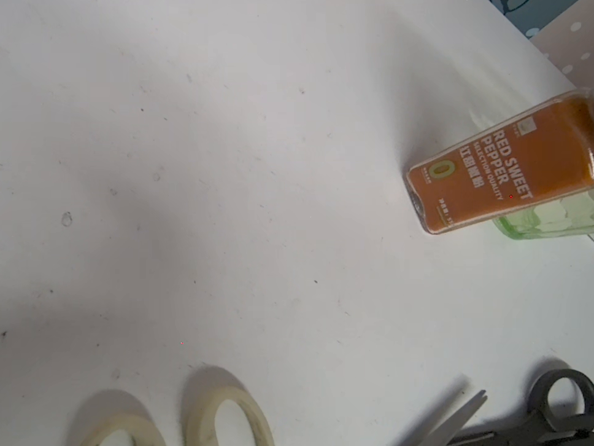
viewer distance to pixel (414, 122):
318 millimetres.
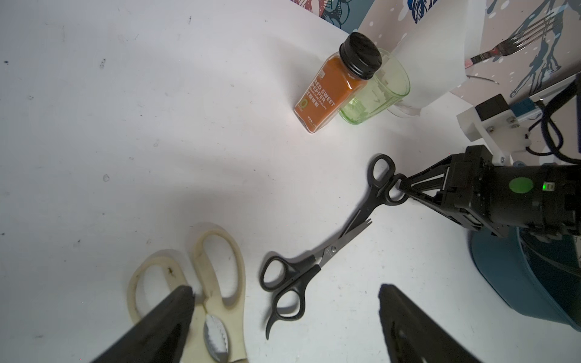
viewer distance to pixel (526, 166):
192 millimetres.
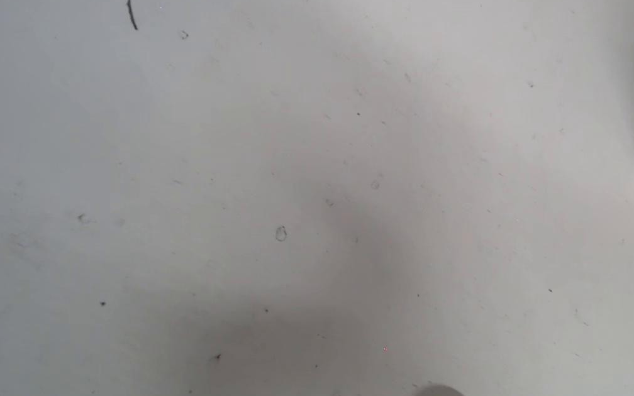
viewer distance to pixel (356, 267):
168 millimetres.
